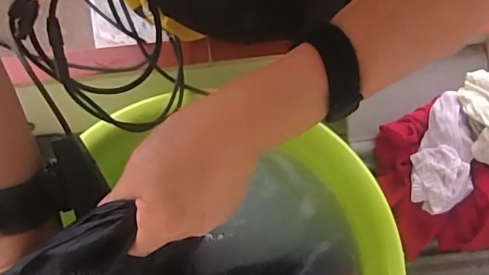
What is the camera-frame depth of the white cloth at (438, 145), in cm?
53.6
